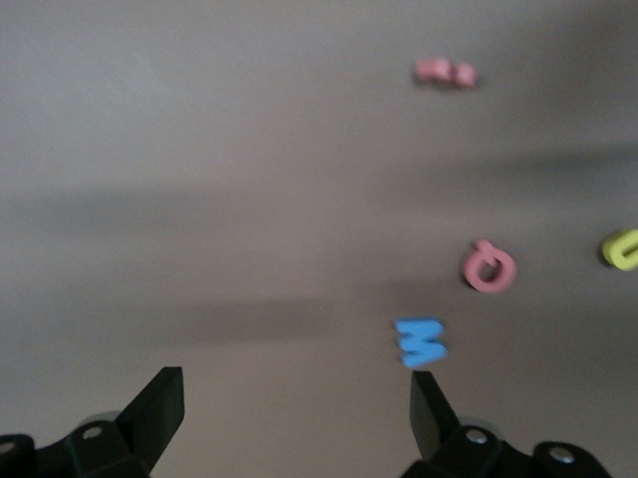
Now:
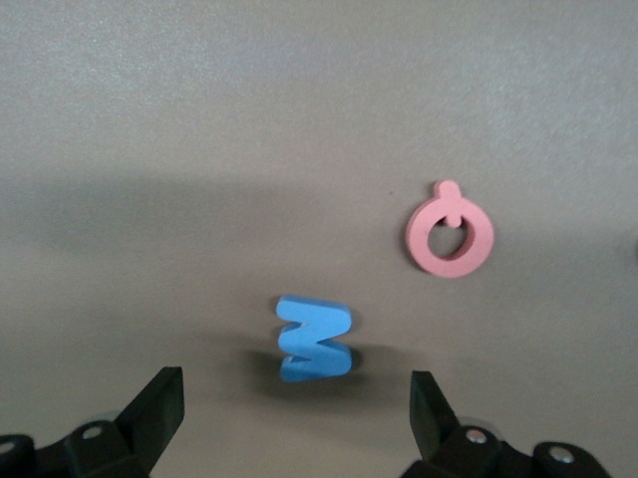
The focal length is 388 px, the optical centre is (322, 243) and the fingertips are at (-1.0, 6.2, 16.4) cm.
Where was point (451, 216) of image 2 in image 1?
[489, 259]
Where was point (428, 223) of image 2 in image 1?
[477, 265]
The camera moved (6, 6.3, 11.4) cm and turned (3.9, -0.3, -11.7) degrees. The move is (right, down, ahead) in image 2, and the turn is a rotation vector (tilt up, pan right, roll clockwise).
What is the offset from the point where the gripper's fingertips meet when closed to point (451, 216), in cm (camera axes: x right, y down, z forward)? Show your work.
Match in image 1: (489, 259)
Lens distortion: small
With the camera's turn undone = (489, 259) rotated by (-3.9, 0.3, 11.7) degrees = (483, 320)
Disparity in y = 320 - 216 = 104 px
Pixels from centre = 320 - 243 = 77 px
Depth = (focal length * move down - pixels from centre * move ahead) / disparity = (388 * 6.3 - 77 * 11.4) / 104 = (2444.4 - 877.8) / 104 = 1566.6 / 104 = 15.1 cm
Right of the camera = (x - centre x) * depth / focal length = (451 - 322) * 15.1 / 388 = 5.0 cm
Down from the camera = (y - centre y) * depth / focal length = (216 - 243) * 15.1 / 388 = -1.1 cm
Offset = (right, down, depth) - fingertips = (5.0, -1.1, 15.1) - (-1.0, 6.2, 16.4) = (6.0, -7.3, -1.3) cm
Is that point where the fingertips would close? no
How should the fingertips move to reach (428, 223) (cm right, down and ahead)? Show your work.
Match in image 1: (477, 265)
Lens distortion: small
With the camera's turn undone = (477, 265) rotated by (-3.9, 0.3, 11.7) degrees = (470, 323)
Disparity in y = 323 - 223 = 100 px
Pixels from centre = 323 - 243 = 80 px
Depth = (focal length * move down - pixels from centre * move ahead) / disparity = (388 * 6.3 - 80 * 11.4) / 100 = (2444.4 - 912) / 100 = 1532.4 / 100 = 15.3 cm
Right of the camera = (x - centre x) * depth / focal length = (428 - 322) * 15.3 / 388 = 4.2 cm
Down from the camera = (y - centre y) * depth / focal length = (223 - 243) * 15.3 / 388 = -0.8 cm
Offset = (right, down, depth) - fingertips = (4.2, -0.8, 15.3) - (-1.0, 6.2, 16.4) = (5.2, -7.0, -1.1) cm
Is that point where the fingertips would close? no
